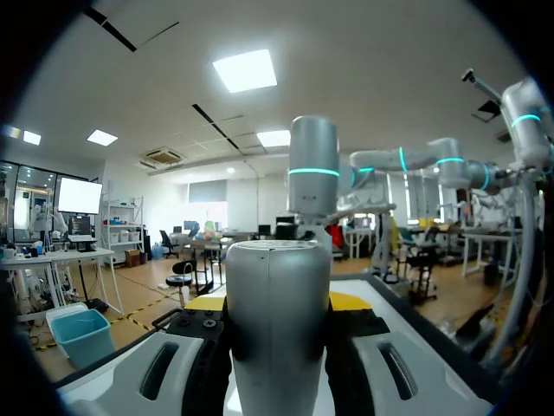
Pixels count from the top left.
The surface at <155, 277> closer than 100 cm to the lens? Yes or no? No
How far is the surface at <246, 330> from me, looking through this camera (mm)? 71 mm
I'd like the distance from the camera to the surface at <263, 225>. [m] 4.743 m
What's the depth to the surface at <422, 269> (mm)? 1692 mm
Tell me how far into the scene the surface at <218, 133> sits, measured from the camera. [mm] 2969 mm
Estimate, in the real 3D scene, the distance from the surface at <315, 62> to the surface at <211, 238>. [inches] 97.6 in
